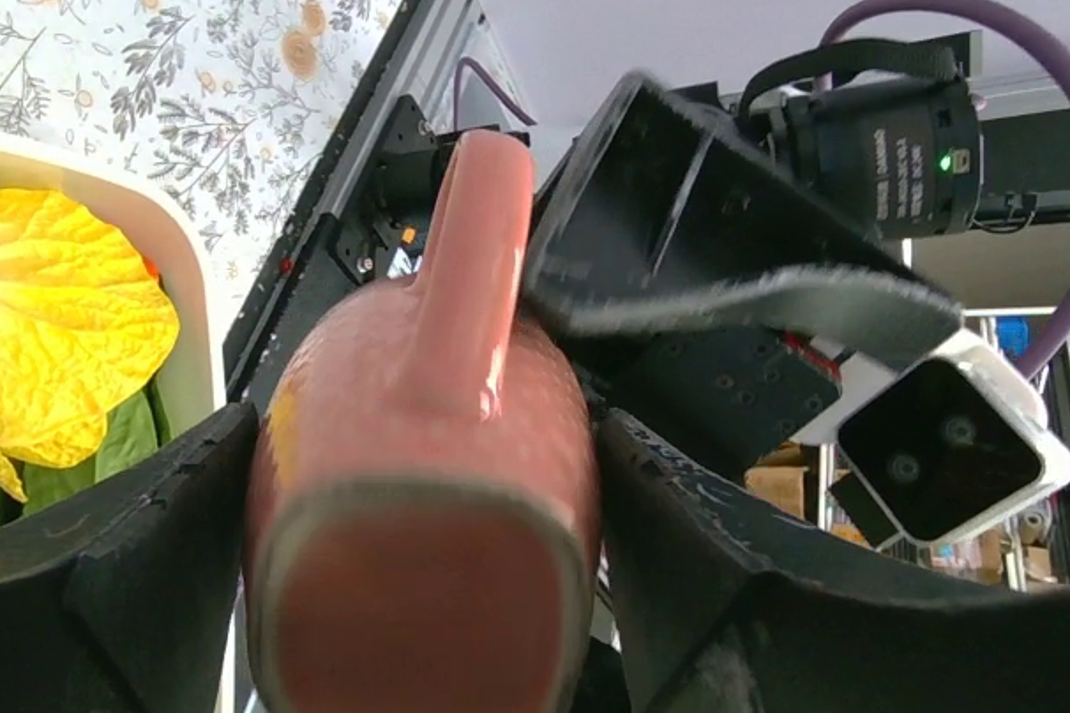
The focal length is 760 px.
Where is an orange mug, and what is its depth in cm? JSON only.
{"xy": [421, 496], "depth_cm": 9.7}
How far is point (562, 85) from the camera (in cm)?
94.3
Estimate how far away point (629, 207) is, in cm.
16.3
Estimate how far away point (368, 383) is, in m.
0.110
